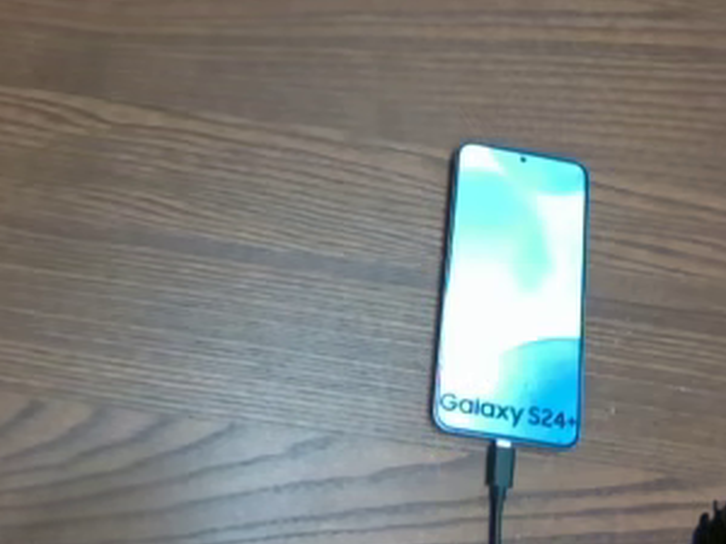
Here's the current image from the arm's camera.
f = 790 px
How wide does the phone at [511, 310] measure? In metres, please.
About 0.074 m.
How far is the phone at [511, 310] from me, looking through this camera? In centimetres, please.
It's about 40.9 cm away.
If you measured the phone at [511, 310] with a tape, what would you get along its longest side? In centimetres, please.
Around 15.7 cm, longest side.
